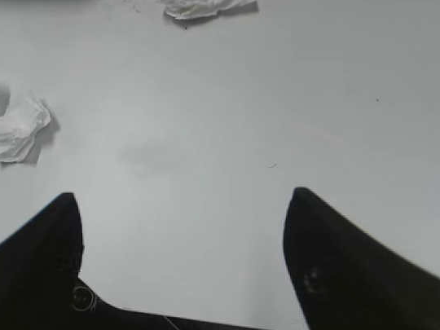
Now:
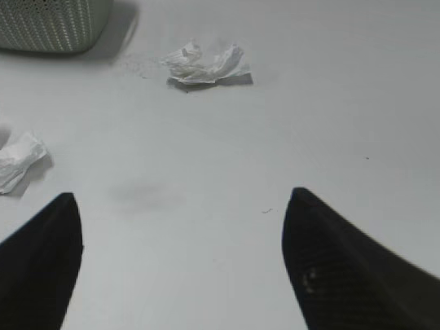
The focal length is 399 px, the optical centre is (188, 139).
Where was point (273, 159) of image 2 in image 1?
[279, 106]
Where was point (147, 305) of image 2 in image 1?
[165, 261]
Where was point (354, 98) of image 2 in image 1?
[370, 22]
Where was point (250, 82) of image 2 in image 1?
[255, 10]
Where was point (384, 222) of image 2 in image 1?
[386, 171]
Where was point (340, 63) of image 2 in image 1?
out of view
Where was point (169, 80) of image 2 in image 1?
[166, 15]
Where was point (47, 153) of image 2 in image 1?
[51, 118]
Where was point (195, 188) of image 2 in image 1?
[202, 145]
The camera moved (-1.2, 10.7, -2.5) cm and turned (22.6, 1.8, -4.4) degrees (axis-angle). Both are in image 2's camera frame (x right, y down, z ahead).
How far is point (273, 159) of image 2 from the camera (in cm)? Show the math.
In image 1: (279, 106)
Lens distortion: small
Without the rotation = (279, 106) rotated by (-22.6, -1.8, 4.4) degrees = (266, 274)
Parallax in y = 274 - 159 = 115 px
Pixels from centre = 274 - 139 = 135 px
Depth = (focal length * move down - pixels from centre * move ahead) / parallax = (399 * 10.7 - 135 * (-2.5)) / 115 = (4269.3 - (-337.5)) / 115 = 4606.8 / 115 = 40.1 cm
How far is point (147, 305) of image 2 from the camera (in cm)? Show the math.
In image 1: (165, 261)
Lens distortion: small
Without the rotation = (165, 261) rotated by (-22.6, -1.8, 4.4) degrees = (127, 466)
Parallax in y = 466 - 305 = 161 px
Pixels from centre = 466 - 139 = 327 px
Depth = (focal length * move down - pixels from centre * move ahead) / parallax = (399 * 10.7 - 327 * (-2.5)) / 161 = (4269.3 - (-817.5)) / 161 = 5086.8 / 161 = 31.6 cm
